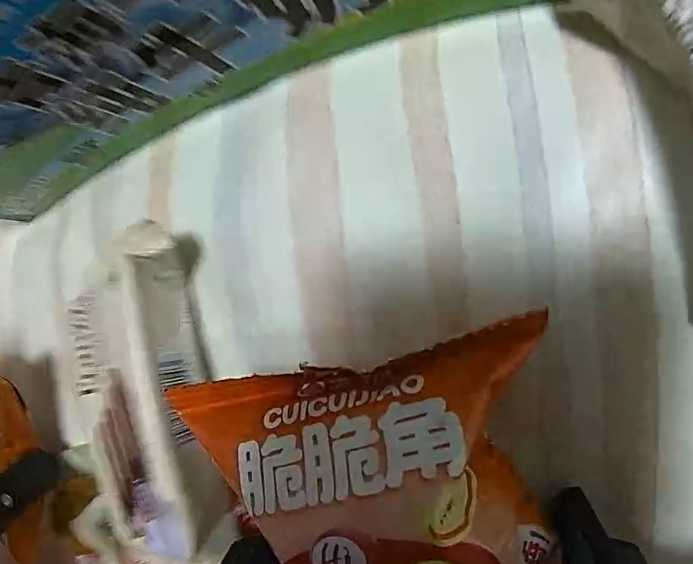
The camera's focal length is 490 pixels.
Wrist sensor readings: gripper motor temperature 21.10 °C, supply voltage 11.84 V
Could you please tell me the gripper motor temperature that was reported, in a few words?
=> 21.10 °C
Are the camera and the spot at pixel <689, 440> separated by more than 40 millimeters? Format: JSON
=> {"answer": true}
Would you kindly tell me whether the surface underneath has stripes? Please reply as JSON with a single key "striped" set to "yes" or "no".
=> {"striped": "yes"}
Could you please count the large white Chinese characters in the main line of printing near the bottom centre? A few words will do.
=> Three characters
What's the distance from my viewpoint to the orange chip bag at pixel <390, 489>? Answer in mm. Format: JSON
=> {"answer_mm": 79}
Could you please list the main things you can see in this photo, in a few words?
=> Orange snack bag, cloth, pale package, blue-and-green printed item, black gripper tips
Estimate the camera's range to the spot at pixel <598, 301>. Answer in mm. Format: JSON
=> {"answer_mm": 85}
